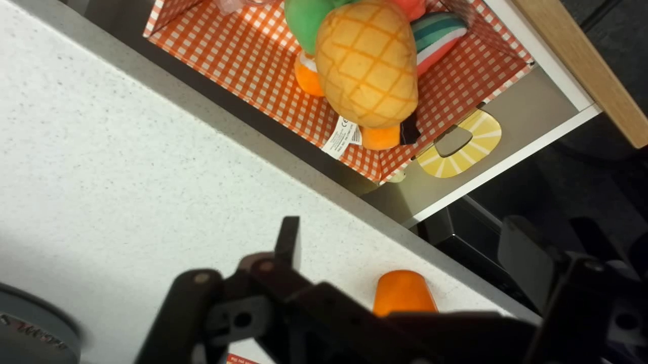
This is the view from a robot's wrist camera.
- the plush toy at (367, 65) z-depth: 0.262 m
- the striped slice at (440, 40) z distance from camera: 0.328 m
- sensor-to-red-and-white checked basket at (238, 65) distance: 0.334 m
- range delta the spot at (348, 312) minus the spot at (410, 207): -0.347 m
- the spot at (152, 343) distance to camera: 0.084 m
